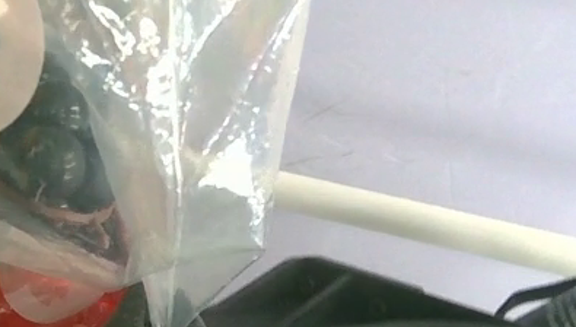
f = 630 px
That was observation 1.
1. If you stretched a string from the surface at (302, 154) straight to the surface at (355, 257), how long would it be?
Approximately 4.5 inches
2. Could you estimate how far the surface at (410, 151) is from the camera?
Approximately 24.7 inches
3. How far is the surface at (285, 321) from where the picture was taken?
Approximately 8.5 inches
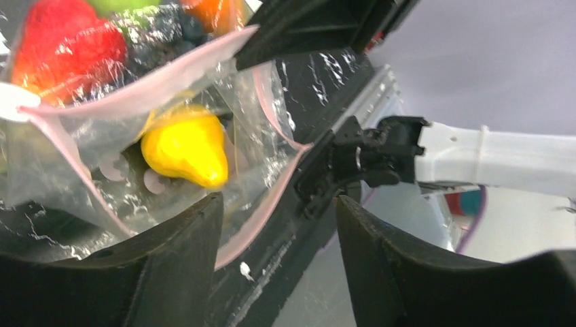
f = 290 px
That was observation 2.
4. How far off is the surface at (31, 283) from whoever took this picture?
Approximately 1.6 inches
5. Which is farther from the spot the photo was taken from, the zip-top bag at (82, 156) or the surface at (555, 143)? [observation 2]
The surface at (555, 143)
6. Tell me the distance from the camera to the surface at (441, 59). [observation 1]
Approximately 24.3 inches
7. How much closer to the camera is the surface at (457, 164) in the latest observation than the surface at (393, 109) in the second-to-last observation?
11.3 inches
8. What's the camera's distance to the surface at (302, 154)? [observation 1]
Approximately 25.1 inches
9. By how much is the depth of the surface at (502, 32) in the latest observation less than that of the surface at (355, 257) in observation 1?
6.2 inches
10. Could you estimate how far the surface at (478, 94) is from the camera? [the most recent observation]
Approximately 22.2 inches
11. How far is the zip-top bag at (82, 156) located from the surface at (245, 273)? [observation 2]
Approximately 10.1 inches
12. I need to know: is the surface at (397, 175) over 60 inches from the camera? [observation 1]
No
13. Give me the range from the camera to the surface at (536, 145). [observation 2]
Approximately 12.1 inches
